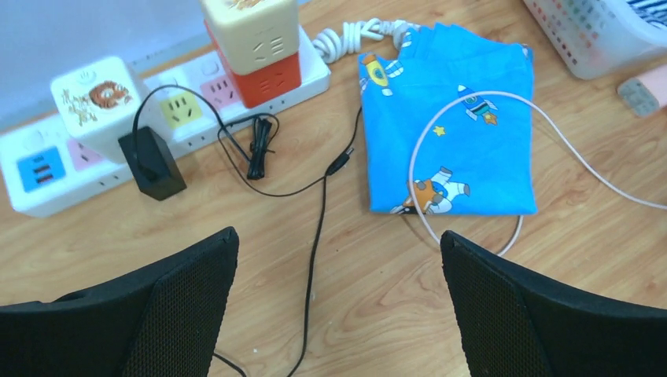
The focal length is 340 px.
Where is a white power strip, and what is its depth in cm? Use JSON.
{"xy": [57, 174], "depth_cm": 29.0}
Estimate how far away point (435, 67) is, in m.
0.345
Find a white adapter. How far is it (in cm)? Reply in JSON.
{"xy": [253, 25], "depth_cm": 21.8}
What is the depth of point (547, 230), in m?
0.319
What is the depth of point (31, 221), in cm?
30.7
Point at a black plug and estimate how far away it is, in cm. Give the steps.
Pixel: (160, 182)
Opposite edges: (137, 132), (167, 197)
Size in the image = sqrt((167 - 137)^2 + (197 - 132)^2) = 72 px
Real size: about 5.5 cm
Depth = focal length * real size / size in the image = 340 * 5.5 / 72 = 26.0 cm
